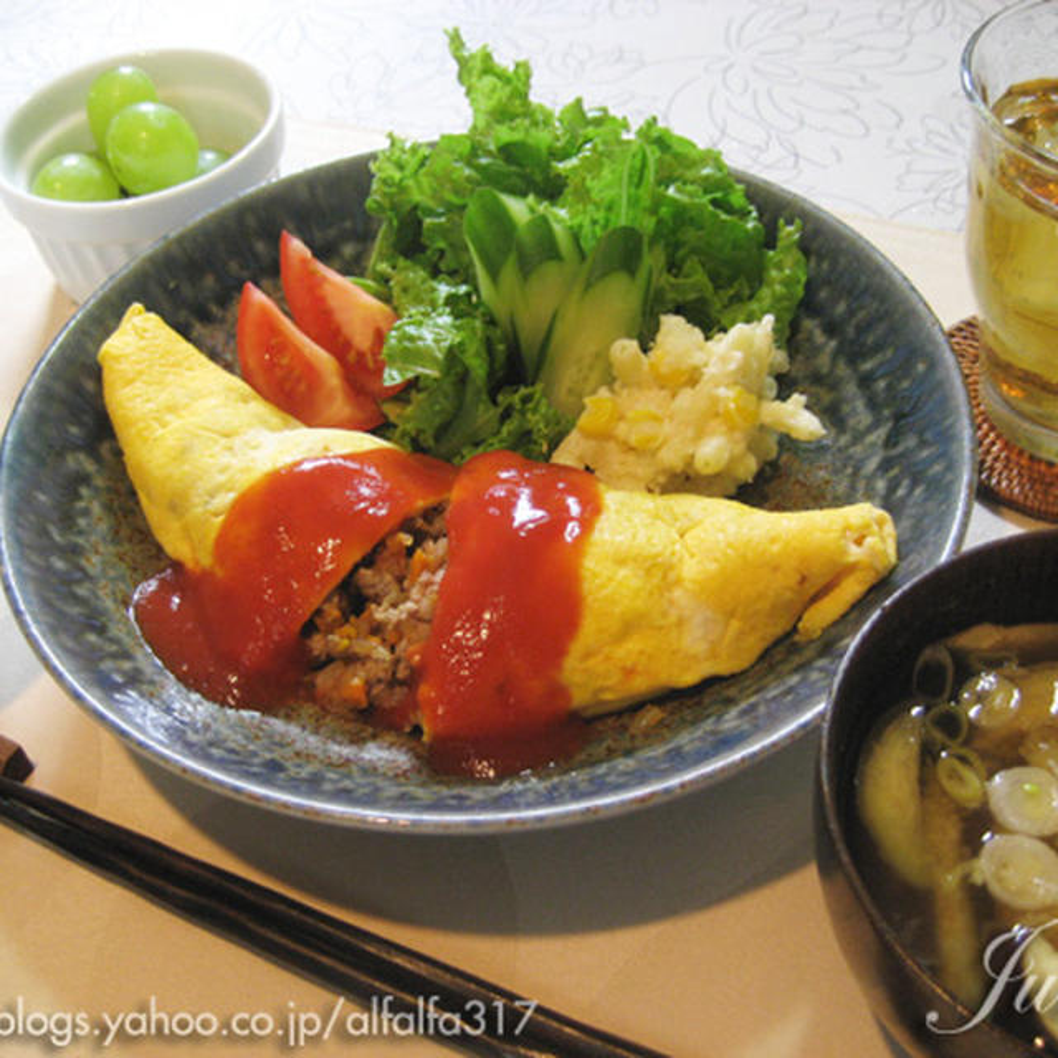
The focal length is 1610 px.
Question: From this photo, how wide is the green grape at x=151, y=147?
Answer: 2.8cm

Question: Length of the omelet at x=629, y=556?
Answer: 17.9cm

Question: I'm curious how wide the curly green lettuce is.
Answer: 11.0cm

Question: How far is the green grape at x=151, y=147 from where the picture was taken?
Answer: 47.3cm

Question: Depth reading at the curly green lettuce?
Answer: 41.9cm

